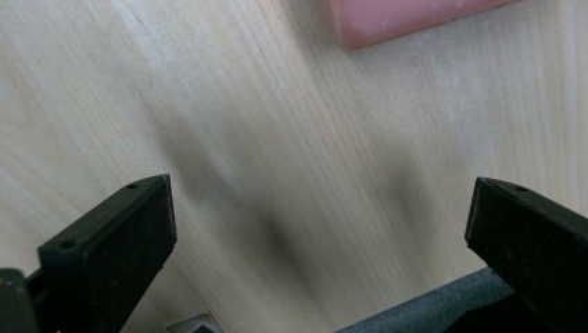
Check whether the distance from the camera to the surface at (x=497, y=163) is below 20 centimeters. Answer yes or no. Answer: Yes
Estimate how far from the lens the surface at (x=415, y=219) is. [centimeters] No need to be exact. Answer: 12
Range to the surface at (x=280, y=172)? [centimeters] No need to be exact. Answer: 11
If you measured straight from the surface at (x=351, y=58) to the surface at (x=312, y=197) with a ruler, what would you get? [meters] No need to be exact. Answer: 0.05
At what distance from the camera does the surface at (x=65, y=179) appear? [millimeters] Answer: 108
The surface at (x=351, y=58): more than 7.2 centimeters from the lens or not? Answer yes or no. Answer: Yes
